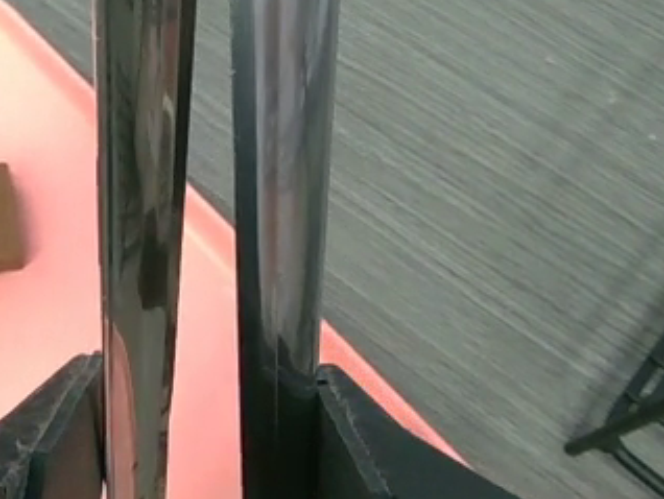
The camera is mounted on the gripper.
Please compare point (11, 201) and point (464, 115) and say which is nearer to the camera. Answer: point (11, 201)
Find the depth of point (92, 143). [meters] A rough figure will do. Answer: 0.30 meters
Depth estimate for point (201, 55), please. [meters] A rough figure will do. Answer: 0.32 meters
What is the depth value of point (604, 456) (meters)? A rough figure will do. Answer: 0.28 meters
